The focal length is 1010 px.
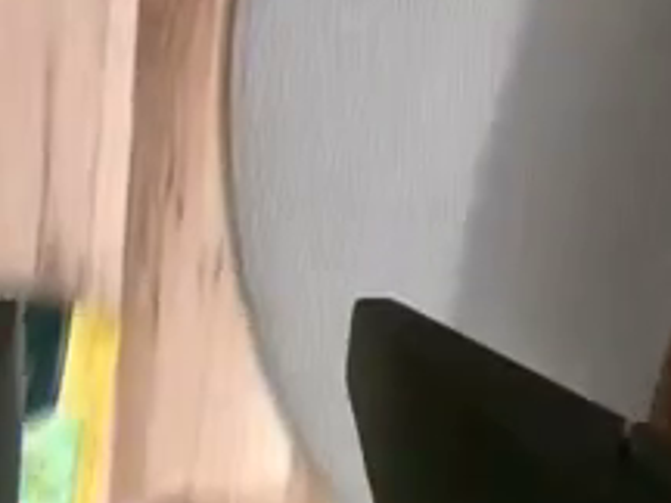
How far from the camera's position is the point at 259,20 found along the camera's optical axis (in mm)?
204

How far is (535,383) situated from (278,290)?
13.6 centimetres

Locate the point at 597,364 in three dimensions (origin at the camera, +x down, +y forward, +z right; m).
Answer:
(0.027, 0.273, 0.062)

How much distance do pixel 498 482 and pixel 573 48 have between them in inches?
6.91

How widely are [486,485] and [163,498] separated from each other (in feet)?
0.522

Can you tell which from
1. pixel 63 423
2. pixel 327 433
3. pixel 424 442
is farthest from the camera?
pixel 327 433

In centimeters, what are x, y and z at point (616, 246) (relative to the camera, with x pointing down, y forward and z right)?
(-0.2, 26.3, 6.5)

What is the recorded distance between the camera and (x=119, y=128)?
198 mm

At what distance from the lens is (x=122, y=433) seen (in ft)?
0.721

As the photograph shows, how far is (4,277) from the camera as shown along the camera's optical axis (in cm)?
19.6

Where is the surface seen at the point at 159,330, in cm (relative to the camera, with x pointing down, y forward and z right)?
(1.7, 21.6, -3.8)

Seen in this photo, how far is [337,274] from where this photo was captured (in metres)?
0.231

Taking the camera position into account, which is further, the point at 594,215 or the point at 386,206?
the point at 594,215

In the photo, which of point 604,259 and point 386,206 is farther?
point 604,259

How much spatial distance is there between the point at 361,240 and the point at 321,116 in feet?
0.101

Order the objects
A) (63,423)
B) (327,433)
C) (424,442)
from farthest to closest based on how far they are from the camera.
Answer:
(327,433)
(63,423)
(424,442)

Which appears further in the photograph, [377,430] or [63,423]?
[63,423]

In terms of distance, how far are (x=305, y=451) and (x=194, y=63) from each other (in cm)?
9.5

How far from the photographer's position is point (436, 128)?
0.757 feet

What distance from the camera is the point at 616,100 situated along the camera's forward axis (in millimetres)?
250

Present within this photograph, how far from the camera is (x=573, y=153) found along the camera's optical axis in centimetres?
24.9

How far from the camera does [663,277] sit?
27.3cm

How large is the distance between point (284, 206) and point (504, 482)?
0.470 ft
